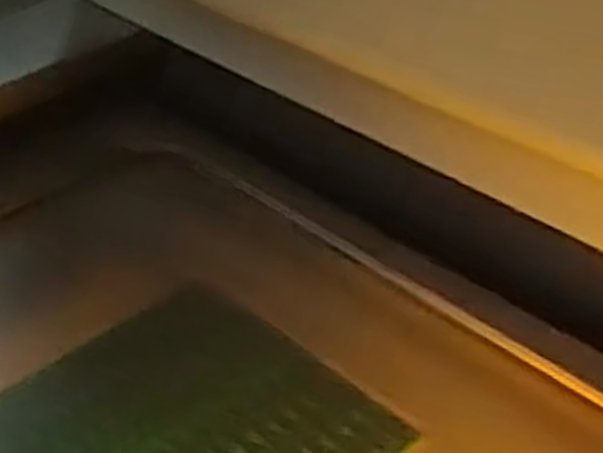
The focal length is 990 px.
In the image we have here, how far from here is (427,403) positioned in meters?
1.110

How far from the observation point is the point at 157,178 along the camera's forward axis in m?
1.166

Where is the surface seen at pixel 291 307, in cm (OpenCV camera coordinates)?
(-1.6, 9.2, 116.4)

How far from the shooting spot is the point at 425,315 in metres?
1.128

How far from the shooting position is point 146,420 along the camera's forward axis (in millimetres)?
904

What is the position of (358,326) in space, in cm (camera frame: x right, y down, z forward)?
(5.7, 11.1, 114.5)

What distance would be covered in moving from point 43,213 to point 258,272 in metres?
0.264

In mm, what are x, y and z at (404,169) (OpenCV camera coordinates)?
(110, -66, 1153)

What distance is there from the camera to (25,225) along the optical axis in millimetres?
1139

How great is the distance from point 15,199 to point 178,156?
20.0 cm

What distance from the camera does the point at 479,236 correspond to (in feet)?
3.782

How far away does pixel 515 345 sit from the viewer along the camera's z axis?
43.25 inches

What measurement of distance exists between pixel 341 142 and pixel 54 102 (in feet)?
1.109

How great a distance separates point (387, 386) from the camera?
1.123 meters

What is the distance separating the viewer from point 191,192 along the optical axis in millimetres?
1171

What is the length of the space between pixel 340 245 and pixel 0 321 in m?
0.407
